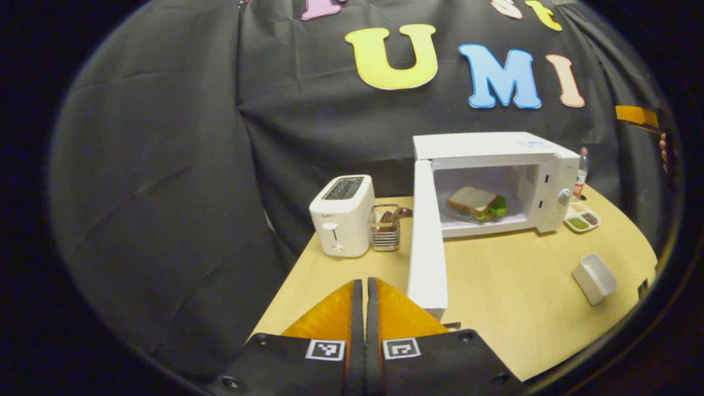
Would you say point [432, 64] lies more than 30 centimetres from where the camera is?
yes
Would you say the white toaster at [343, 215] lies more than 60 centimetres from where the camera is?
no
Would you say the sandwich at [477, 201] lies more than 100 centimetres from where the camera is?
no
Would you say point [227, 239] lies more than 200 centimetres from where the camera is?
no
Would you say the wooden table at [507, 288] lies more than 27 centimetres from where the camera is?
yes
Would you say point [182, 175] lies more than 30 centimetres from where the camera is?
yes
